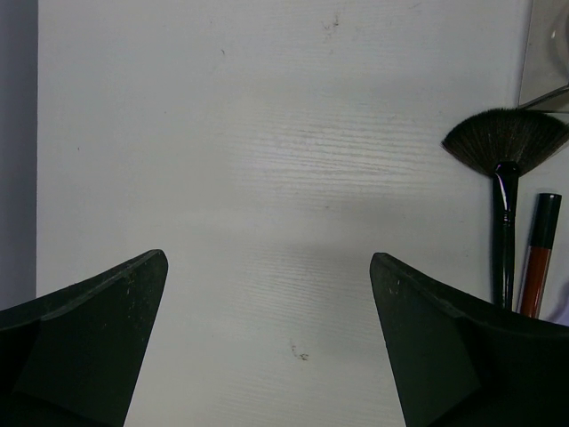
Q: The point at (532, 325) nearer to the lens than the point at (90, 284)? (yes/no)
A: yes
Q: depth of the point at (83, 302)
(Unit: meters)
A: I'd say 0.090 m.
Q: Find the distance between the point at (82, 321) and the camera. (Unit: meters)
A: About 0.089 m from the camera.
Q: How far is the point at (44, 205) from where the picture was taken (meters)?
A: Estimated at 0.348 m.
